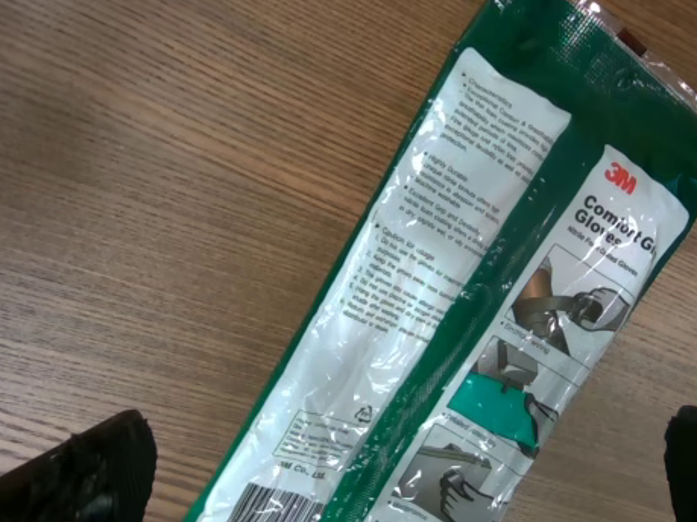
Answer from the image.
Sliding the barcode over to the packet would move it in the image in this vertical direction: up.
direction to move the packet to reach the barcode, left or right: left
